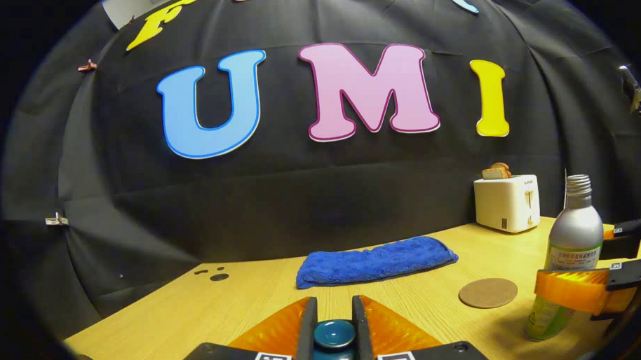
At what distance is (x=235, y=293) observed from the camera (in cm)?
40.4

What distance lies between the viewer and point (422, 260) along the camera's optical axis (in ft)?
1.294

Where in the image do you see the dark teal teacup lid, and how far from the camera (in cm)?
(334, 344), 8.2 cm

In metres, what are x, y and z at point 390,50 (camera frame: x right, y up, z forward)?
(0.193, 0.426, 0.520)

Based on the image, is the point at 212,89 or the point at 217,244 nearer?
the point at 212,89

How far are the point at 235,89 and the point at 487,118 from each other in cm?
75.1

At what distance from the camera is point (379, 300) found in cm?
31.4

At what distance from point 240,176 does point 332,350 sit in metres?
0.536

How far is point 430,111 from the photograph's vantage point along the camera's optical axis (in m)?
0.551

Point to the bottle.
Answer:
(574, 239)

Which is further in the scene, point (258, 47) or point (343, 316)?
point (258, 47)

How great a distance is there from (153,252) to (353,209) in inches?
26.15

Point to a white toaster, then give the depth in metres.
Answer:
(507, 202), 0.447 metres

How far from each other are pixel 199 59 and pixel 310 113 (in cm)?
39.2

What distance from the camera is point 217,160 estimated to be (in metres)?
0.547

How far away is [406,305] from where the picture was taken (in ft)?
0.915

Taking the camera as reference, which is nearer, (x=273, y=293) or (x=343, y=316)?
(x=343, y=316)

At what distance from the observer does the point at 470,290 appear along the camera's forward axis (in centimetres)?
25.7

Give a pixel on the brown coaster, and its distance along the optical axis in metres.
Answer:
[487,293], 0.228 metres

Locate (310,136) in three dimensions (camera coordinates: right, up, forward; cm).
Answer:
(-2.6, 12.5, 55.3)

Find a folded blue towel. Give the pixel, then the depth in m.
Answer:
(376, 260), 0.450 m

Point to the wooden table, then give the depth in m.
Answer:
(201, 316), 0.290 m

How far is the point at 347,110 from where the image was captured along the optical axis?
54.6 cm
